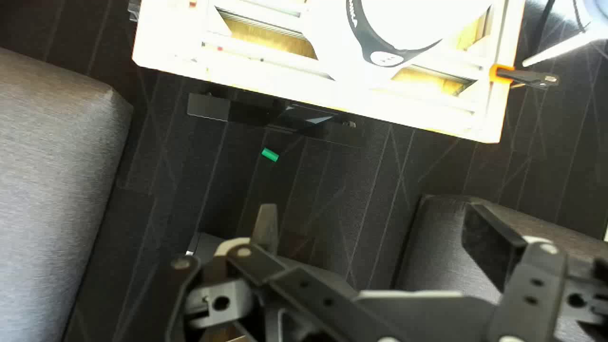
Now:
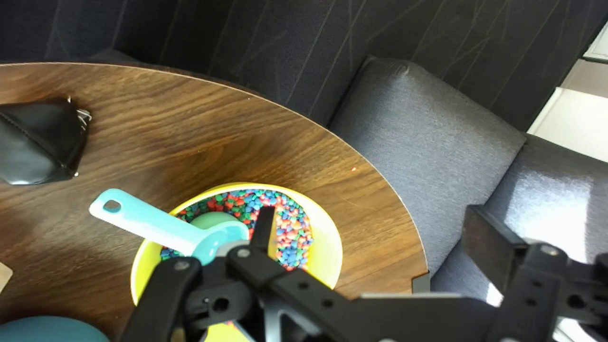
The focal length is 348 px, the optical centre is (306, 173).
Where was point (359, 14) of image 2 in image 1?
[407, 161]
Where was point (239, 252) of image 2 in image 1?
on the gripper
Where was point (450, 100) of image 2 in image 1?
[523, 227]
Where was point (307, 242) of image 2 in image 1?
out of view
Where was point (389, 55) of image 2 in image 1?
[442, 190]
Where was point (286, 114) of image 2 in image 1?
hidden
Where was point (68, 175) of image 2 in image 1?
out of view
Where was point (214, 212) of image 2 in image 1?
out of view
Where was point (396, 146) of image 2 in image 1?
[483, 282]
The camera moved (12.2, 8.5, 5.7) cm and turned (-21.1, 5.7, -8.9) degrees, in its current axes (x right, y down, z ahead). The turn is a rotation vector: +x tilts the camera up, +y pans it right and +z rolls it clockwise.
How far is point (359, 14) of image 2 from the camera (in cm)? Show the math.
Match in image 1: (407, 161)
Lens distortion: small
Corrected for the turn = (407, 161) rotated by (21.1, -5.7, 8.9) degrees = (387, 42)
Disparity in x = 387 - 359 = 28 px
Pixels from centre = 387 - 306 = 81 px
Depth = (focal length · move right - pixels from centre · move ahead) / disparity = (348 · 12.2 - 81 · 5.7) / 28 = (4245.6 - 461.7) / 28 = 3783.9 / 28 = 135.1 cm
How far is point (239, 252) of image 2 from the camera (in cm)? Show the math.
Match in image 1: it moves with the camera, so can't triangulate
Estimated depth ≈ 11.3 cm
